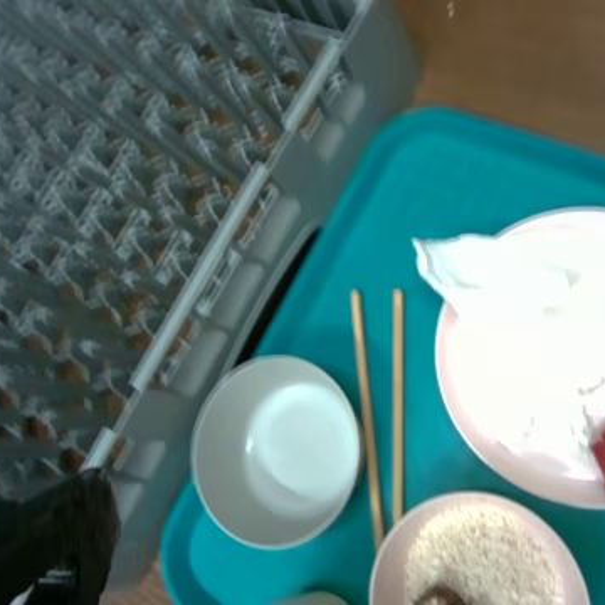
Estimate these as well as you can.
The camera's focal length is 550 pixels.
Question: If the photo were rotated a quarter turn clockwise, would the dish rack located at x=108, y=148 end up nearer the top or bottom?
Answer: Top

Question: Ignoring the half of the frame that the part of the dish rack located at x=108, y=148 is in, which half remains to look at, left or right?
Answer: Right

